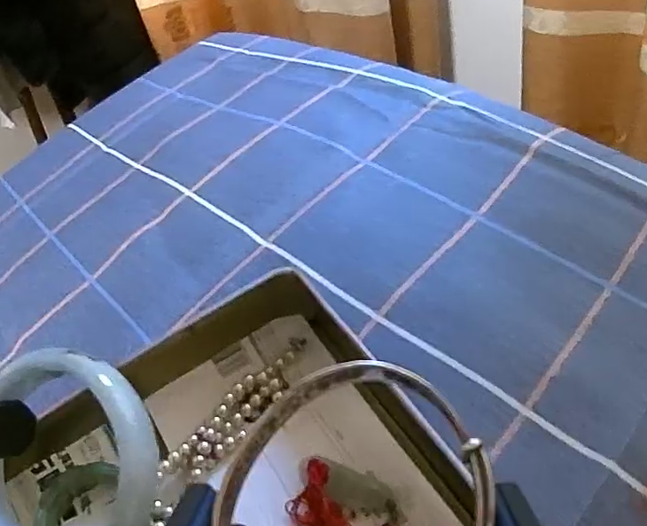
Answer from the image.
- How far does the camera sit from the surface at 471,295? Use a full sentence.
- The surface at 471,295 sits 10.9 in from the camera.
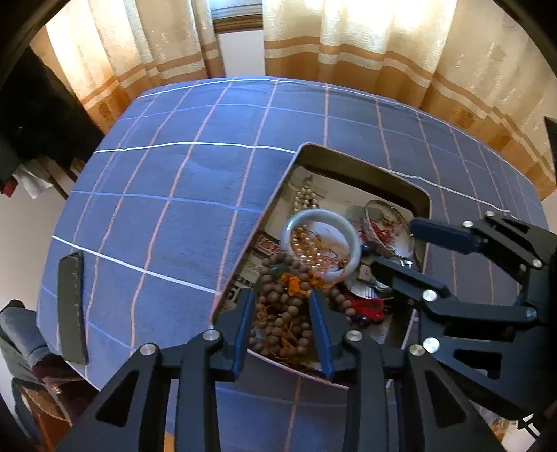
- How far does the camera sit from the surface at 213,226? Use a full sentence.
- The surface at 213,226 sits 8.6 in from the camera.
